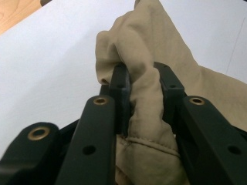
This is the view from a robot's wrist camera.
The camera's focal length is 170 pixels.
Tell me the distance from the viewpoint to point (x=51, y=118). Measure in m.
Approx. 0.191 m.
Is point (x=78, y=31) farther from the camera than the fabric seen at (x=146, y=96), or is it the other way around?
Point (x=78, y=31).
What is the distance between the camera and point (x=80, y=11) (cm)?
Approx. 27.7 cm.
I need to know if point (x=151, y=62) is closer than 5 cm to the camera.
Nope.
